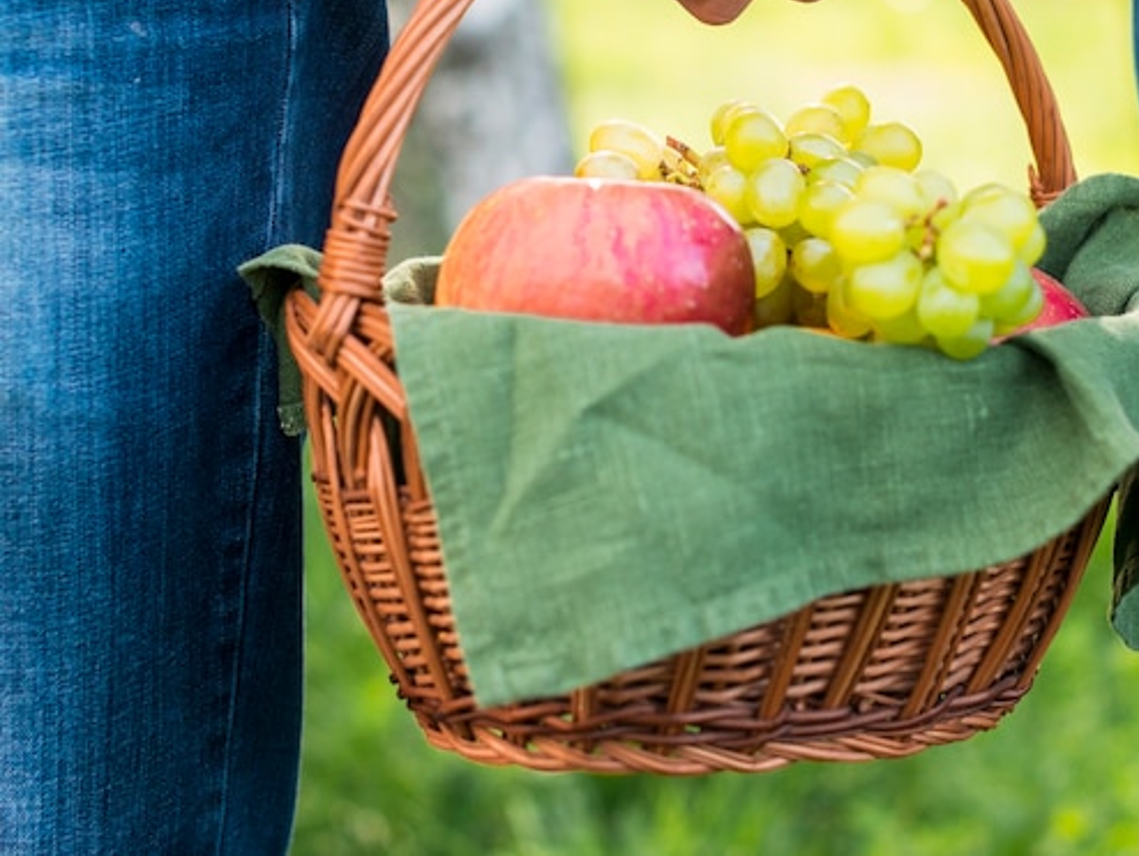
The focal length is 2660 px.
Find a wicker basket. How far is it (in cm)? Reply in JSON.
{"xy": [722, 684], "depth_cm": 69.4}
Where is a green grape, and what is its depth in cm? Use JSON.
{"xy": [1008, 218], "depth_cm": 69.4}
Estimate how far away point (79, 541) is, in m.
0.725
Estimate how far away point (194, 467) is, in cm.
74.9
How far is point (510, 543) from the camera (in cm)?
66.4
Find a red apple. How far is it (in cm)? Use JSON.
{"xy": [600, 254], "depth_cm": 69.5}
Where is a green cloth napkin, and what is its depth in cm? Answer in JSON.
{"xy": [824, 453], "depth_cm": 67.8}
